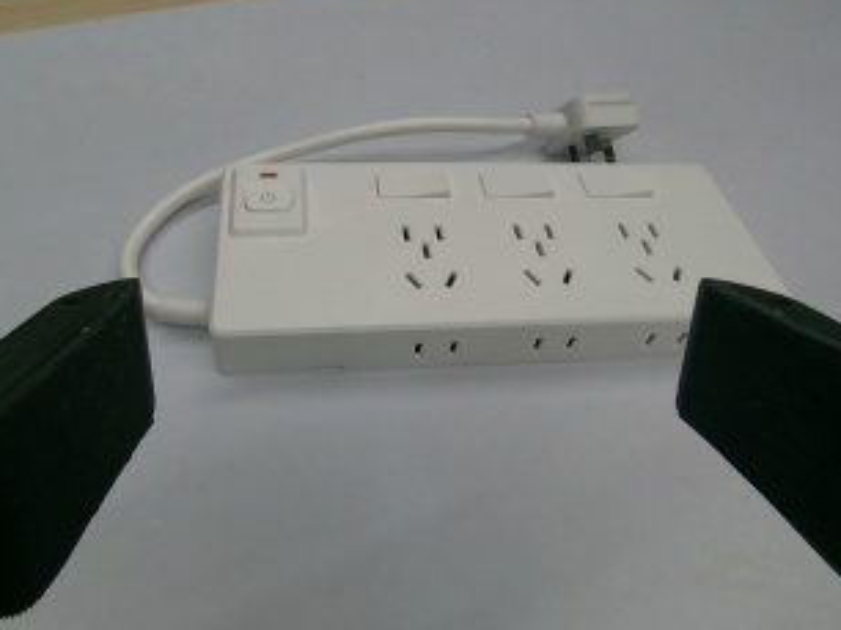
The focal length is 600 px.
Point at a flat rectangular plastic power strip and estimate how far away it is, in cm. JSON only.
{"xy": [482, 265], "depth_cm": 22.0}
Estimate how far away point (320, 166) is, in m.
0.247
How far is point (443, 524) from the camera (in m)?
0.185
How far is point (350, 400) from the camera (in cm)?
21.0
